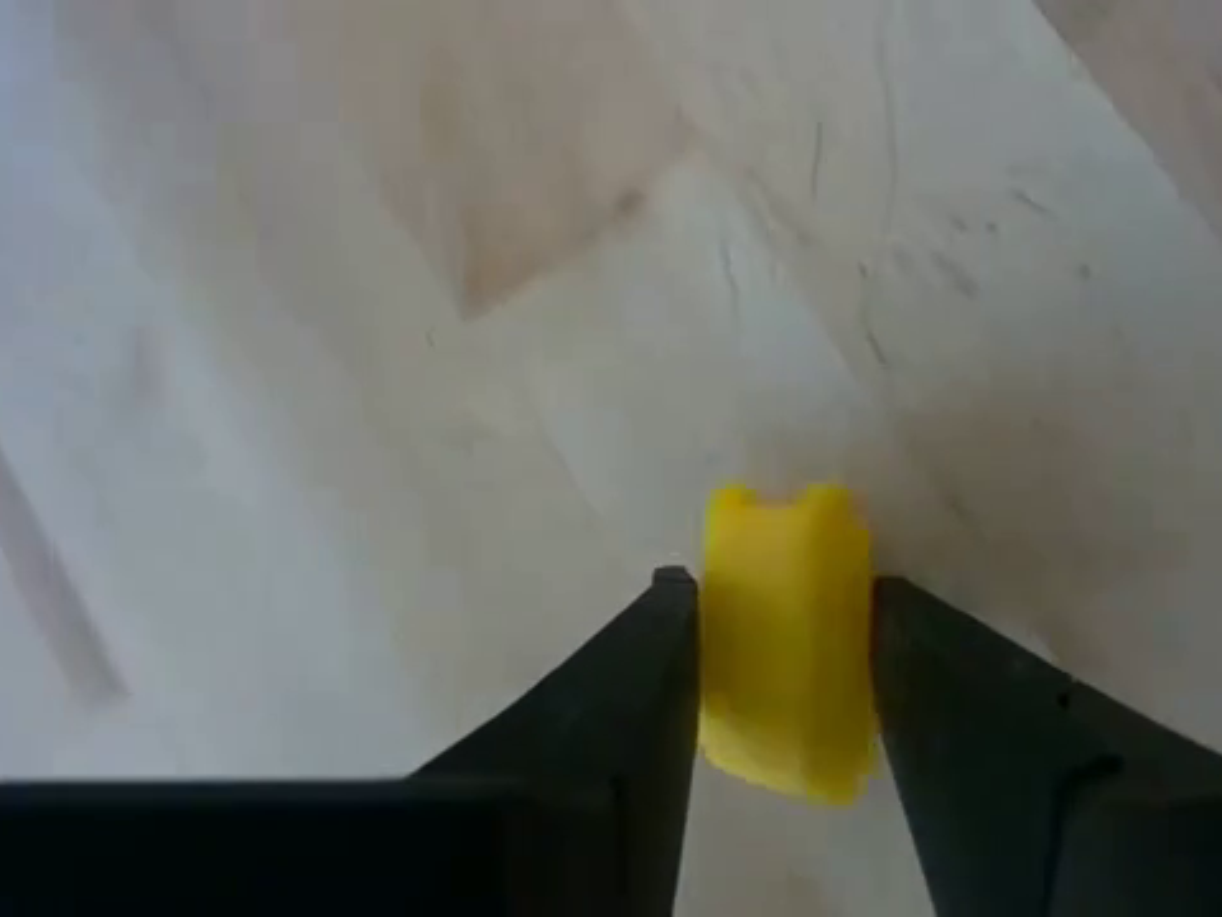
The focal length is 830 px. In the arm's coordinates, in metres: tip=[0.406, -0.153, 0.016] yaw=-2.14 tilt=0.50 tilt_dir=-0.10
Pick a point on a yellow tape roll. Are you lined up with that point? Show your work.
Yellow tape roll: pixel (785, 632)
Where the gripper would land: (788, 610)
Offset right in the image ≈ 0.001 m
Offset up in the image ≈ -0.002 m
Image right, in the arm's axes = (cos(yaw), sin(yaw)) = (cos(-2.14), sin(-2.14)) = (-0.539, -0.842)
Image up, in the arm's axes = (-sin(yaw), cos(yaw)) = (0.842, -0.539)
Move = offset right · image right + offset up · image up = 0.001 · (-0.539, -0.842) + (-0.002) · (0.842, -0.539) = (-0.002, 0.000) m
Target = tip + move = (0.406, -0.153) + (-0.002, 0.000) = (0.404, -0.153) m
Length of the move = √((-0.002)² + 0.000²) = 0.002 m
Lined up (within 0.02 m)? 0.002 < 0.02, so yes
